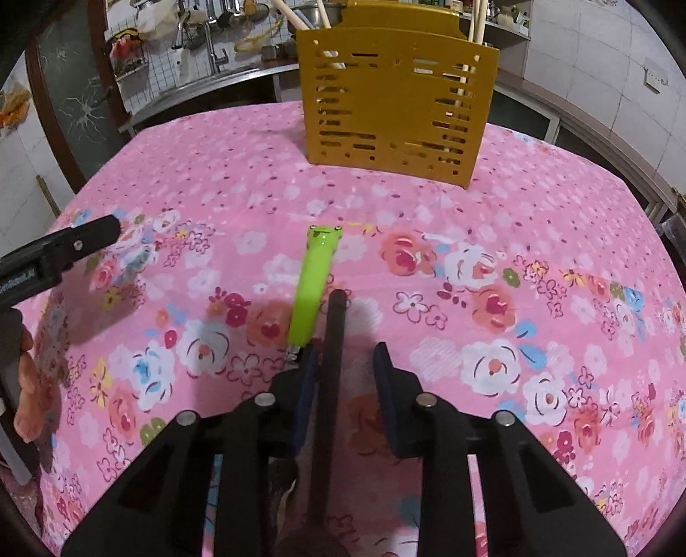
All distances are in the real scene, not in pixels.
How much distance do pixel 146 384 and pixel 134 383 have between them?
1.1cm

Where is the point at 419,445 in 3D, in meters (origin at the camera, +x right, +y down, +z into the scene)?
(0.022, 0.048, 0.063)

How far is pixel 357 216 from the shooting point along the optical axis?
18.4 centimetres

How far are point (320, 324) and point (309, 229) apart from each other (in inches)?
2.43

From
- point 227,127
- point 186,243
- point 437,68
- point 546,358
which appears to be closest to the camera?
point 546,358

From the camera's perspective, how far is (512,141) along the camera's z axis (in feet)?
0.93

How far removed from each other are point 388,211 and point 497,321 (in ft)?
0.35

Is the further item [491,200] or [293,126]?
[293,126]

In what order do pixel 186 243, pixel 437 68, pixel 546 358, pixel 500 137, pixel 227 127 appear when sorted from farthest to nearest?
pixel 227 127 > pixel 500 137 > pixel 186 243 > pixel 437 68 > pixel 546 358

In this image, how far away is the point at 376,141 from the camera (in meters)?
0.20

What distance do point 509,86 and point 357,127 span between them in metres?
1.11

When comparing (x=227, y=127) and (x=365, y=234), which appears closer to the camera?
(x=365, y=234)

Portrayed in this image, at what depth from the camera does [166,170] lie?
254 mm

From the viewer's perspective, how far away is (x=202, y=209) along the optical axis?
0.654 ft

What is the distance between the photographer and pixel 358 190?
7.96 inches

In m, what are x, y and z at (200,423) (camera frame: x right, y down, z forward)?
(-0.045, 0.045, 0.065)

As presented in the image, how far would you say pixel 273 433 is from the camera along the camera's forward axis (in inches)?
2.63

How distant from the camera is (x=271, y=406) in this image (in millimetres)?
75

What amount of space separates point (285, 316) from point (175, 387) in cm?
7.6

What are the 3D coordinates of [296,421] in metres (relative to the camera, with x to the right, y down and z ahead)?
(-0.014, 0.043, 0.071)

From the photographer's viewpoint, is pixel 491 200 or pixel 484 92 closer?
pixel 484 92

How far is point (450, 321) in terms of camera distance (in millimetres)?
135

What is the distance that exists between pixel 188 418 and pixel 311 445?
61mm
